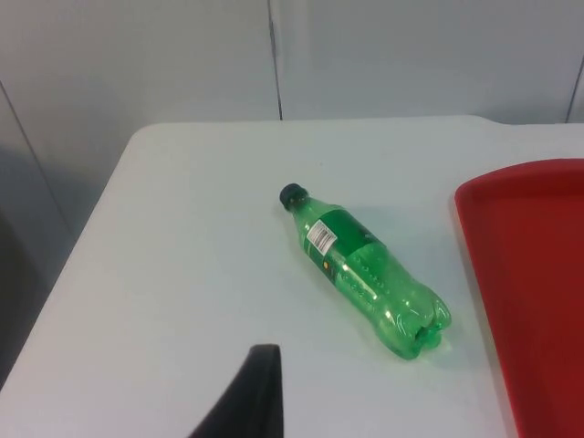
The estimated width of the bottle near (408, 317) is 5.9 cm.
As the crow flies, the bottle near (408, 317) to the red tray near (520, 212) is 23.4 cm.
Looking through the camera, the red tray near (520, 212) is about 62.4 cm away.
